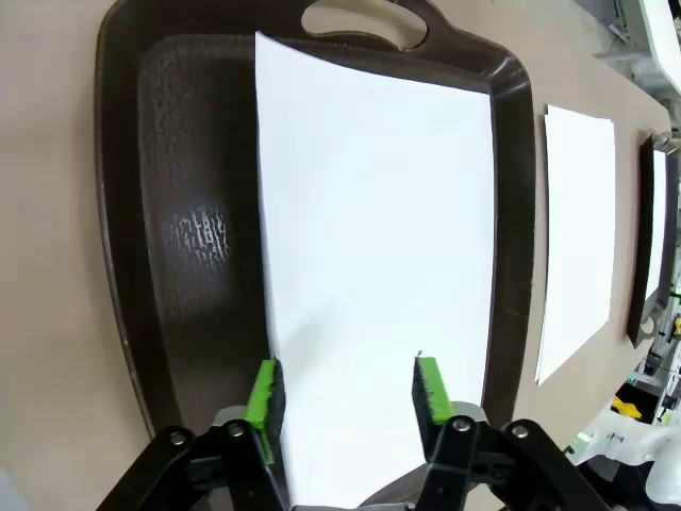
Q: the depth at the point at [624, 58]?
A: 86.6 cm
Q: Camera distance of the point at [614, 234]?
A: 44.7 cm
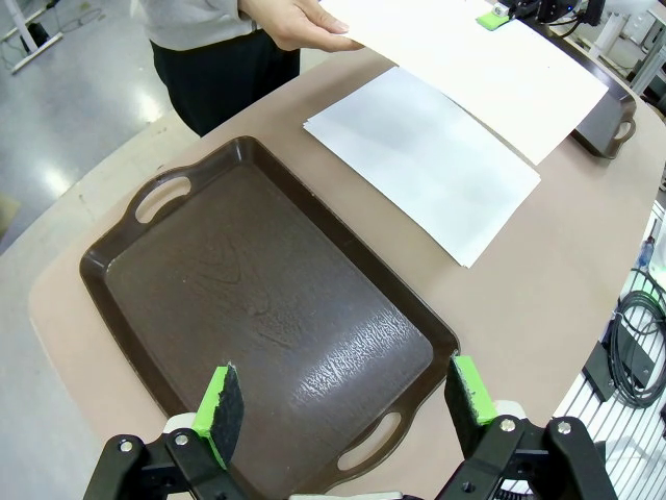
Q: the depth at the point at [395, 376]?
A: 39.2 cm
Q: Camera distance of the point at [401, 341]?
A: 40.7 cm
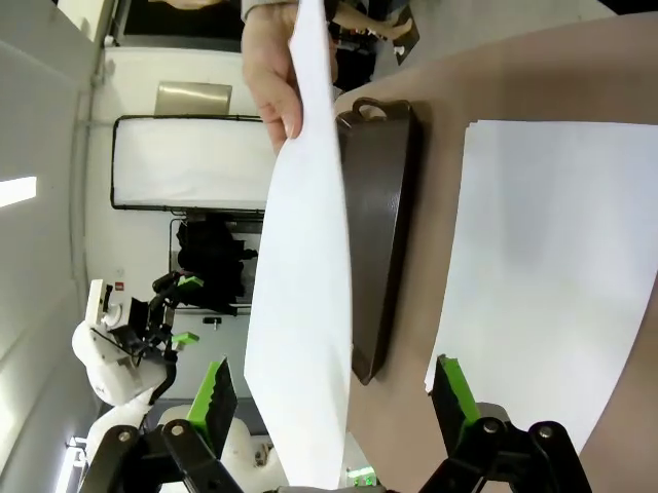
Q: the depth at the point at [76, 66]?
A: 269.7 cm
Q: Camera distance of the point at [270, 45]?
A: 24.9 cm
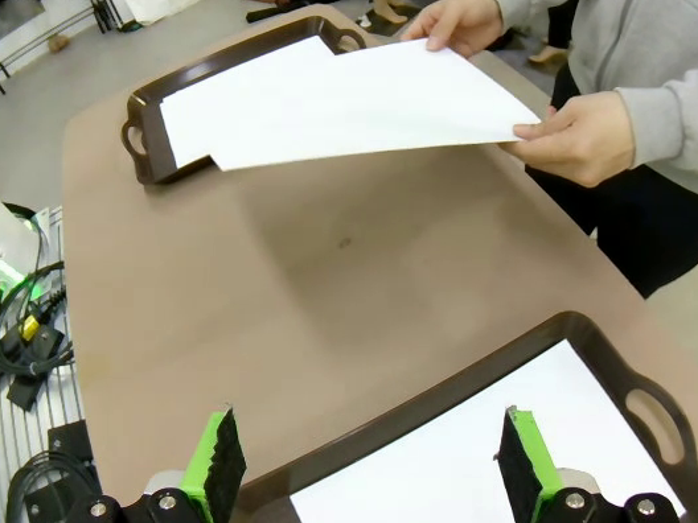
Q: the depth at the point at [150, 278]?
A: 55.4 cm
Q: Camera distance of the point at [505, 341]?
A: 44.1 cm
